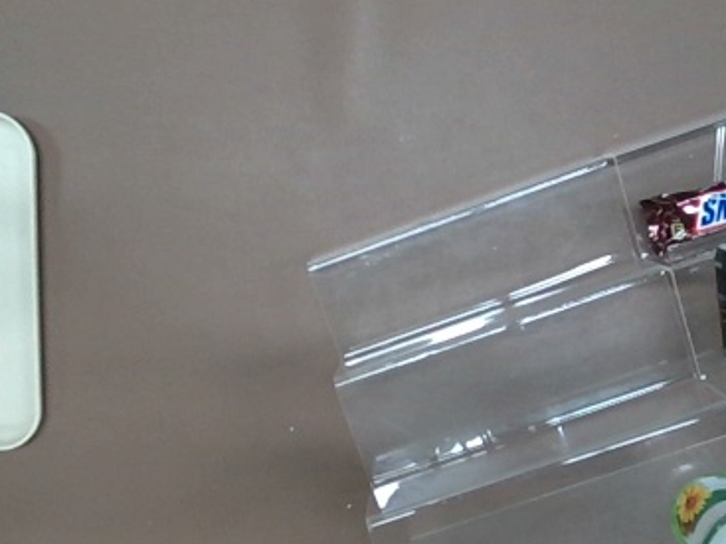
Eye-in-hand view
### I need the actual distance from the surface at <14, 107> to the surface at <18, 14>, not the on-screen one. Measure in cm. Just the number.
6.6

### In the actual world, the surface at <163, 4> is how far from the surface at <505, 52>? Measure in cm. Just the number.
24.9

### Along the viewing direction, how far away is the surface at <14, 107>? Measure in cm. Just the number.
61.0

### For this image, is the surface at <505, 52> less than 40 cm away from the camera? True or false?
false

